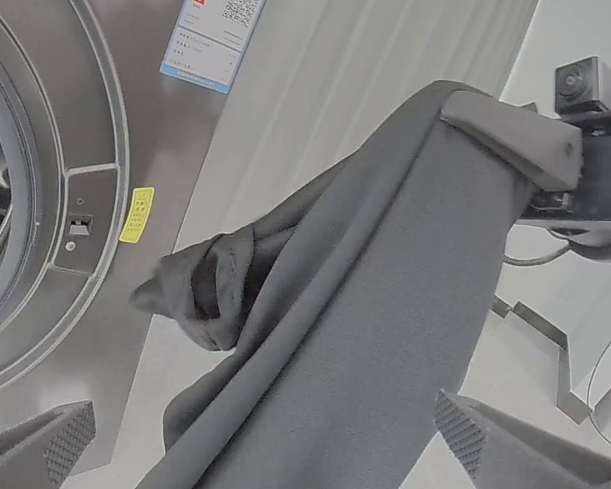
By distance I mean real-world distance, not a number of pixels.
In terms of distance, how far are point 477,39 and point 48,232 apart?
5.841 feet

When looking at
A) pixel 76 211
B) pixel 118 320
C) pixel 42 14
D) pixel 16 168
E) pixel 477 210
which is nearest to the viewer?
pixel 477 210

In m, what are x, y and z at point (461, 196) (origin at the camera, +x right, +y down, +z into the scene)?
(0.059, -0.018, 0.134)

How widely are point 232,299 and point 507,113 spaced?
139 mm

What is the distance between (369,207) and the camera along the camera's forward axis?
13.6cm

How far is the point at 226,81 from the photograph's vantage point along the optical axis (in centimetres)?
27.7

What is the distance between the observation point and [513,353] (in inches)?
68.19

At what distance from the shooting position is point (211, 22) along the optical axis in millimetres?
236

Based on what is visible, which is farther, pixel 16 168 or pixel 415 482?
pixel 415 482

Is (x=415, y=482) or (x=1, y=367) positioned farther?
(x=415, y=482)

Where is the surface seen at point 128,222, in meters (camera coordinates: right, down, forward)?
(-0.149, -0.018, 0.286)

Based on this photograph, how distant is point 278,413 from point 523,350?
2123mm

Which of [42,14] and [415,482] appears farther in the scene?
[415,482]

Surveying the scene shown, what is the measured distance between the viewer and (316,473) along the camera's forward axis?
0.140 m

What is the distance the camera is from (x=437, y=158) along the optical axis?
13.3 centimetres

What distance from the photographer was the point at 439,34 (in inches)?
46.90

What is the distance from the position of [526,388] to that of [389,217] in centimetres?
173.2

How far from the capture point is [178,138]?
10.84 inches

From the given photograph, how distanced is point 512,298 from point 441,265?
8.292ft

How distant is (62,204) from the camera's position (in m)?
0.244

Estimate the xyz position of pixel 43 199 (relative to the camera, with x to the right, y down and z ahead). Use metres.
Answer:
(-0.196, -0.032, 0.231)

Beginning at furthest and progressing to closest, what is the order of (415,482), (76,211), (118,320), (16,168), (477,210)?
(415,482)
(118,320)
(76,211)
(16,168)
(477,210)

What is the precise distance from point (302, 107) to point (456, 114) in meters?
0.882
